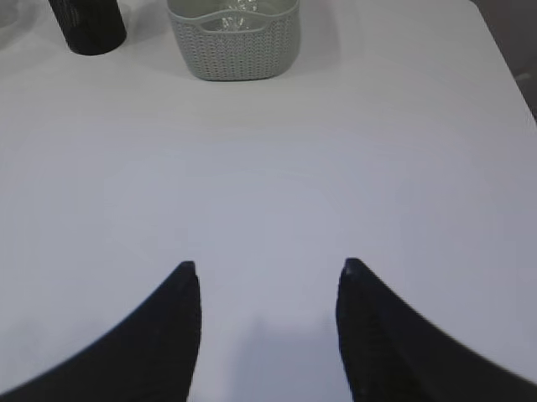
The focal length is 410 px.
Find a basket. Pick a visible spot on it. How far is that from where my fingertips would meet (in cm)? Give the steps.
Where the fingertips would meet: pixel (266, 271), depth: about 12.1 cm
Basket: pixel (260, 52), depth: about 47.4 cm
Ahead = object depth - fingertip depth = 47.4 - 12.1 = 35.3 cm
Right of the fingertips: about -1.0 cm
Down from the fingertips: about -17.9 cm
Total distance = sqrt(ahead^2 + right^2 + down^2) = sqrt(35.3^2 + (-1.0)^2 + (-17.9)^2) = 39.6 cm
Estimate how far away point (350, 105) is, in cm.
48.3
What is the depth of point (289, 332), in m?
0.326
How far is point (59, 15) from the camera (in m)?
0.515
